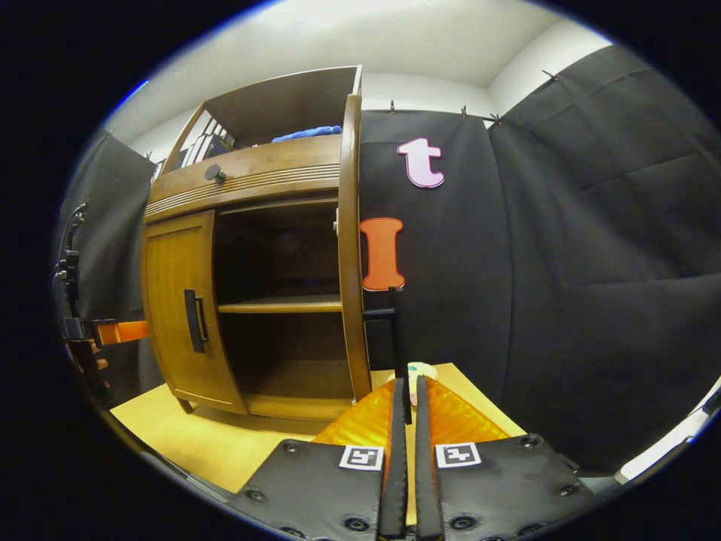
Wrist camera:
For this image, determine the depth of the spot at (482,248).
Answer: Depth: 37.1 in.
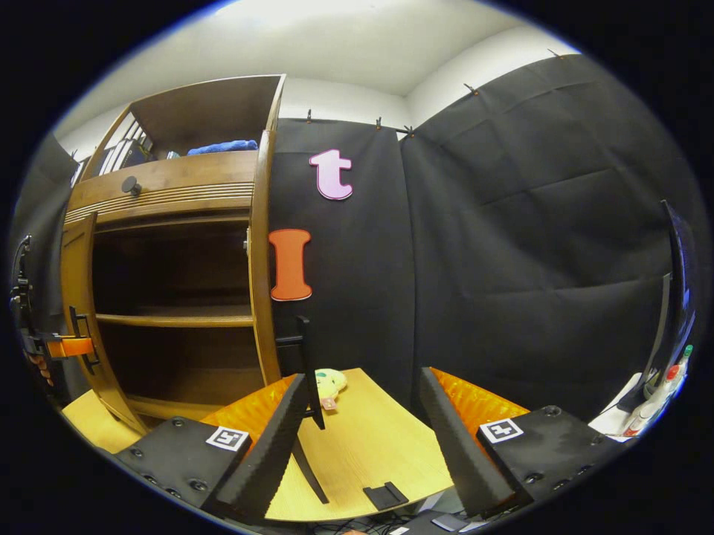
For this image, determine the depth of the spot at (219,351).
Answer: Depth: 26.8 in.
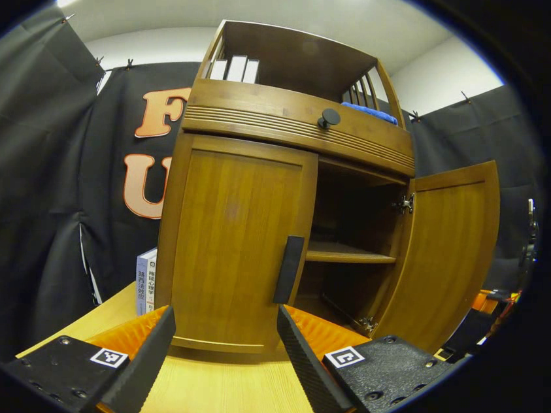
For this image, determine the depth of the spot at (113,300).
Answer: Depth: 20.0 in.
